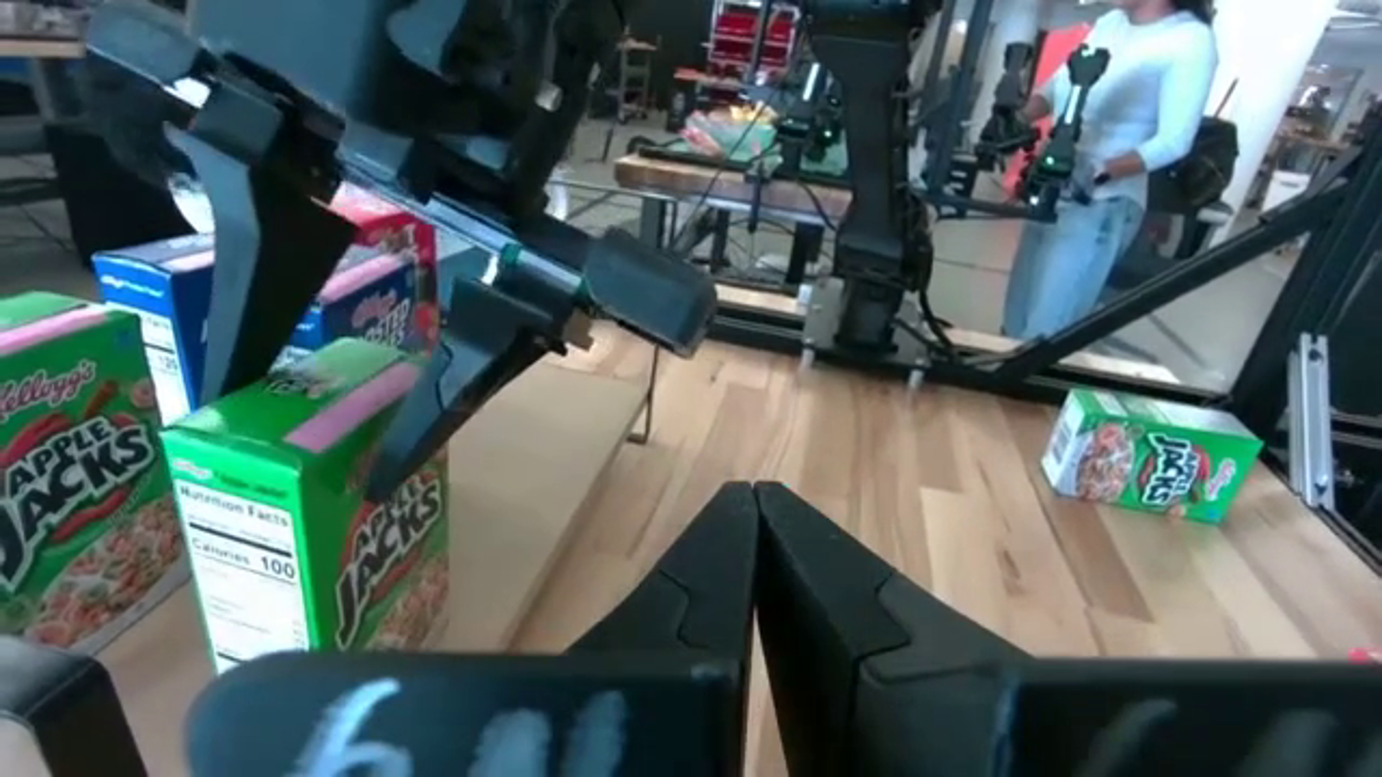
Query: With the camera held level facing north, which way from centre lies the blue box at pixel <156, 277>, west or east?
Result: West.
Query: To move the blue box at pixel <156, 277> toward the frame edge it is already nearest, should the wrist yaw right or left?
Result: Right.
